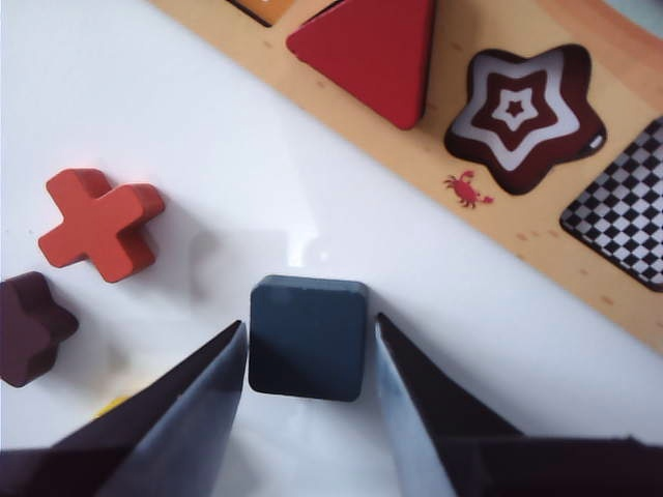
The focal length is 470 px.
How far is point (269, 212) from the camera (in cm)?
13.9
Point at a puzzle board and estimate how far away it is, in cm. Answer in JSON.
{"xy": [525, 28], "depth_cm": 10.4}
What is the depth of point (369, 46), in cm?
10.8
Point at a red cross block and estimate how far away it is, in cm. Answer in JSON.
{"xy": [105, 216], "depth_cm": 13.3}
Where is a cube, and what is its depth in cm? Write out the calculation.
Pixel: (307, 341)
Endpoints: (302, 395), (311, 279)
Apparent span = √((311 − 302)² + (395 − 279)²) = 116 px
Real span ≈ 3.3 cm
Depth = focal length × real span / apparent span = 470 × 3.3 / 116 = 13.4 cm
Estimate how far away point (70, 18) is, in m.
0.13
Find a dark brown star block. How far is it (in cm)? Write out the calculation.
Pixel: (35, 323)
Endpoints: (39, 273), (39, 375)
Apparent span = 375 − 273 = 102 px
Real span ≈ 3.2 cm
Depth = focal length × real span / apparent span = 470 × 3.2 / 102 = 14.7 cm
